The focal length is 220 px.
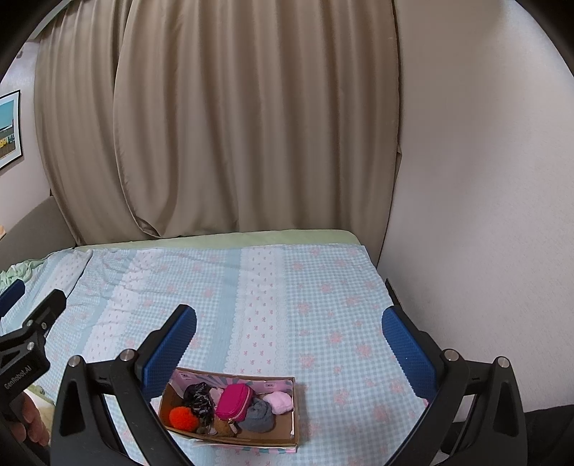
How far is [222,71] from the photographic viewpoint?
70.1cm

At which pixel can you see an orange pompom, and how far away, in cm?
(184,418), 33.5 cm

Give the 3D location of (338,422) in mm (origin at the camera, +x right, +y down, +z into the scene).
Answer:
(128, 431, 382)

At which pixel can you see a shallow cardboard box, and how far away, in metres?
[295, 405], 0.361 metres

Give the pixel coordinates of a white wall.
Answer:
(484, 179)

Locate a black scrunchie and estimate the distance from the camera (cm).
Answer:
(199,396), 40.9 cm

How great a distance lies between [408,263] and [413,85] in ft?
2.824

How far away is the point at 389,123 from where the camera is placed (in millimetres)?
881

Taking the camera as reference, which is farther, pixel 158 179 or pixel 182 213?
pixel 182 213

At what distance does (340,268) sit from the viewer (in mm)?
838

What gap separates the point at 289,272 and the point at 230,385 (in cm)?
48.1

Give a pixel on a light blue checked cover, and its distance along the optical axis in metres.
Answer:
[323,305], 0.701 metres

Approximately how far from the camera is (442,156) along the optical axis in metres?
0.618

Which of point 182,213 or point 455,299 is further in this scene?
point 182,213

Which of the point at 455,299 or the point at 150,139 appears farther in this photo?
the point at 150,139

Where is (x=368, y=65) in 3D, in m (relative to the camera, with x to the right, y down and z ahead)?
(0.406, -0.861, 0.737)

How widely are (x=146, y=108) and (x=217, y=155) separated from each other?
423 mm

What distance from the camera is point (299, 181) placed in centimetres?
104.3

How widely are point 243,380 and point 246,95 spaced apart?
3.349 feet

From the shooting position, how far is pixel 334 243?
97.4 centimetres

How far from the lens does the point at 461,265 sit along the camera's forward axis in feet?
1.806

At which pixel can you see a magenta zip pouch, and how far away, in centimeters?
(235, 402), 38.5 centimeters

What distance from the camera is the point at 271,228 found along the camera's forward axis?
1.143m
